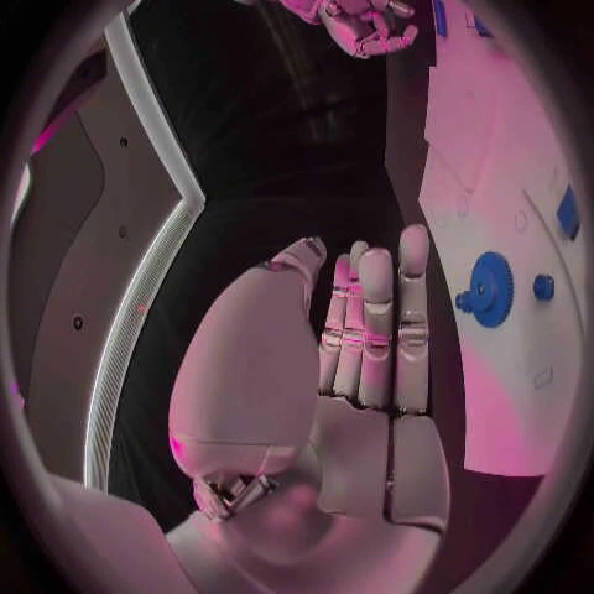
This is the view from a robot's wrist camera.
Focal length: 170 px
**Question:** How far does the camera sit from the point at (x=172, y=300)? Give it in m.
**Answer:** The point at (x=172, y=300) sits about 1.074 m away.

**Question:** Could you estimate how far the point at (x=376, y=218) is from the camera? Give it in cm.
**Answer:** I'd say 79.8 cm.

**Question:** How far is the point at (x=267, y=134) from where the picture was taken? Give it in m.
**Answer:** It's about 0.865 m away.

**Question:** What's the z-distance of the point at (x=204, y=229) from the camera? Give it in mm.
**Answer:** 1261 mm from the camera.

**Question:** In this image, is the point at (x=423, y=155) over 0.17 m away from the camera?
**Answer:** Yes

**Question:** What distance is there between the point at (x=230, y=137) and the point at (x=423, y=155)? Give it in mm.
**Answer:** Just about 1229 mm.

